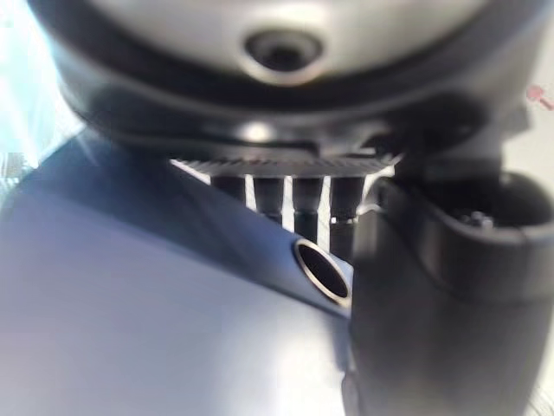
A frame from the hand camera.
[request] distance camera the folder at (130,313)
Use centimeters. No need to be exact. Leave out the unit.
[reply] 6
[request] Find the distance between the point at (124,267) and the folder at (130,313). Use centimeters. No need to be exact. Leave out the unit.
[reply] 1
[request] Distance of the point at (325,380) from camera < 6.2 centimetres? Yes or no?
[reply] No
[request] Which is at less depth: the point at (281,43) or the point at (215,316)?
[reply] point at (281,43)
[request] Could you estimate how far the point at (116,235) is from the camera (centimeters)? No need to be exact. Leave out the unit.
[reply] 6
[request] distance camera the point at (197,254)
Use centimeters. No need to be exact. Leave out the unit.
[reply] 7
[request] What's the z-distance of the point at (183,347) from the camera (centimeters)? No need to be exact. Leave out the unit.
[reply] 7
[request] Range to the point at (124,267) (centimeters)? No need to be exact. Leave out the unit.
[reply] 6
